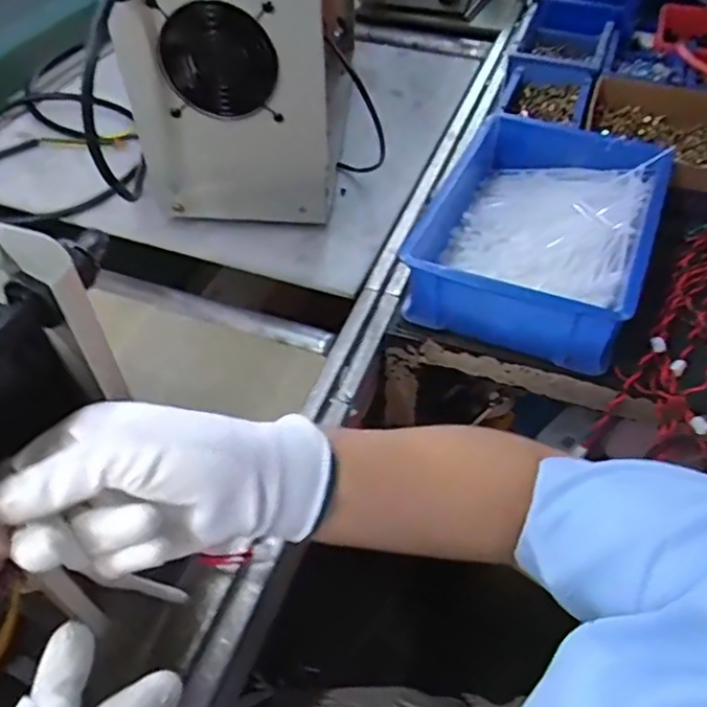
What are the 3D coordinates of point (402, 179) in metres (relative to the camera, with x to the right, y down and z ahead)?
(0.063, -0.227, 0.823)

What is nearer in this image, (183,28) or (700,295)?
(183,28)

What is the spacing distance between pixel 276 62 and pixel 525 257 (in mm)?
312

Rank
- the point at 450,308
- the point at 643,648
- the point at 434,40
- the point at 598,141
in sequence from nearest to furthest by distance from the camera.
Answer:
the point at 643,648 < the point at 450,308 < the point at 598,141 < the point at 434,40

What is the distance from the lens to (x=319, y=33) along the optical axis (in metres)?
0.58

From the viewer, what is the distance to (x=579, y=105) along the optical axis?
79.2 cm

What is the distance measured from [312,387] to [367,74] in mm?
585

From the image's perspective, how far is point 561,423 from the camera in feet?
2.92

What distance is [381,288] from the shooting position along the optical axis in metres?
0.68

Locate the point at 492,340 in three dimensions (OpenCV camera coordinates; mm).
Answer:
(132, -12, 603)

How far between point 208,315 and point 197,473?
419mm

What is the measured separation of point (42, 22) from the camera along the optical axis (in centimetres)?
114.3

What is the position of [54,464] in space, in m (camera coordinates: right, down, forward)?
(-0.127, 0.047, 0.268)

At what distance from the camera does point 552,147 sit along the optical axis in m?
0.74

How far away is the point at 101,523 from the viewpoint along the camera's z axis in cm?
27.3

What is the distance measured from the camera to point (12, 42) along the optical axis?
1.15m

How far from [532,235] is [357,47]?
557 millimetres

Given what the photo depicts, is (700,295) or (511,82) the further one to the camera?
(511,82)

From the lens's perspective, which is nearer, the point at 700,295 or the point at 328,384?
the point at 328,384

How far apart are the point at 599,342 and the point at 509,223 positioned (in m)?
0.19

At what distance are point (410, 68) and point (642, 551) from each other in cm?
86.3

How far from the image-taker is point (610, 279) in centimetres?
60.9

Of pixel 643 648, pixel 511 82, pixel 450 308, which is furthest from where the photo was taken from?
pixel 511 82
